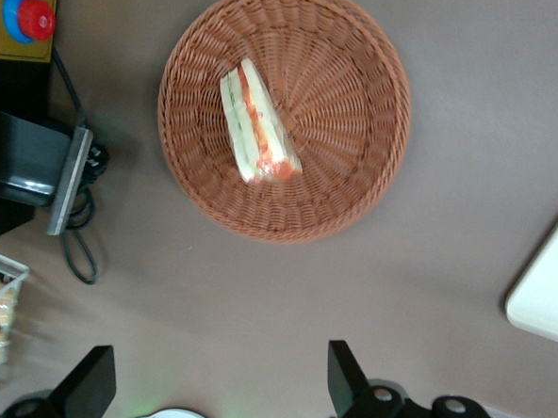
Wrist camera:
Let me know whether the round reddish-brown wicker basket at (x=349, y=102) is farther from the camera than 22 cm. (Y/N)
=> Y
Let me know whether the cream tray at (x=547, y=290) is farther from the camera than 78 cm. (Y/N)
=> N
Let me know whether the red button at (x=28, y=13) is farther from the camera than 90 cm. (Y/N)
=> N
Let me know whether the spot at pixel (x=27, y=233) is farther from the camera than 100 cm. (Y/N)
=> N
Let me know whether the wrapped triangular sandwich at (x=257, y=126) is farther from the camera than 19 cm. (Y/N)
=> Y
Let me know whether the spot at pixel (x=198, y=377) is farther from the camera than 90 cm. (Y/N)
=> N
